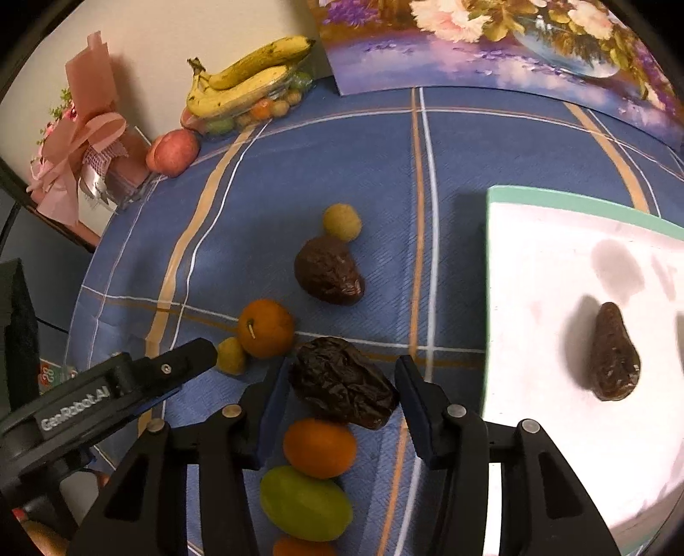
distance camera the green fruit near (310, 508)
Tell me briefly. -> Somewhere near 0.089 metres.
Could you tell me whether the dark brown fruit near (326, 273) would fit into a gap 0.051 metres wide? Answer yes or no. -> Yes
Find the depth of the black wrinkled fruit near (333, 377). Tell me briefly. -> It's roughly 0.114 metres from the lens.
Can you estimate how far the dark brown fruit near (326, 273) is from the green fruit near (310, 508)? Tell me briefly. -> That's roughly 0.121 metres.
